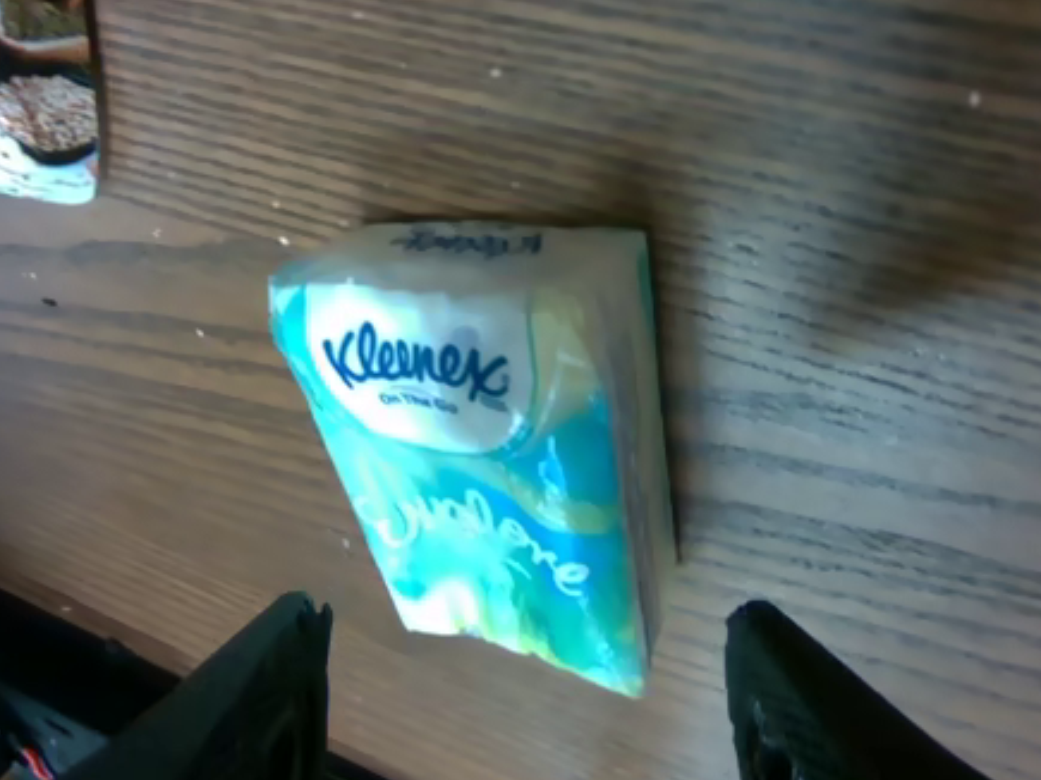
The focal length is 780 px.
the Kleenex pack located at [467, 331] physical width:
5.1 centimeters
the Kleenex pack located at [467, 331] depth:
10.0 centimeters
